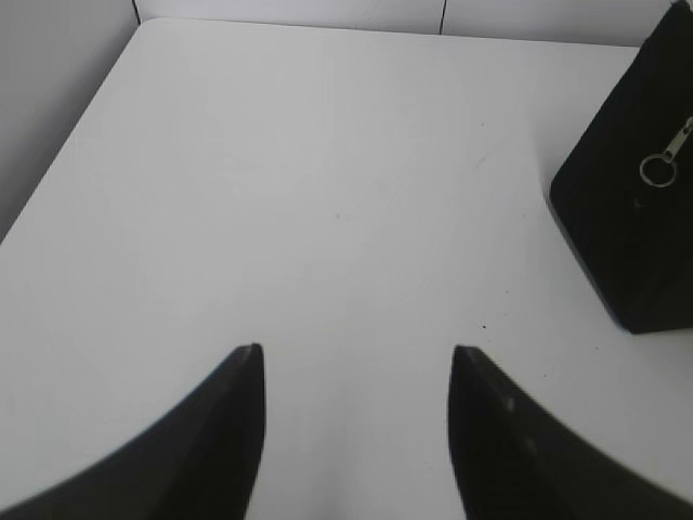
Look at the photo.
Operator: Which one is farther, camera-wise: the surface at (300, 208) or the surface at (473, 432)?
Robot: surface at (300, 208)
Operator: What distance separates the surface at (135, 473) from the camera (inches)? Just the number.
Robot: 2.8
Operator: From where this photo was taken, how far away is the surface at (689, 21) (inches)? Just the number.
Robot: 13.1
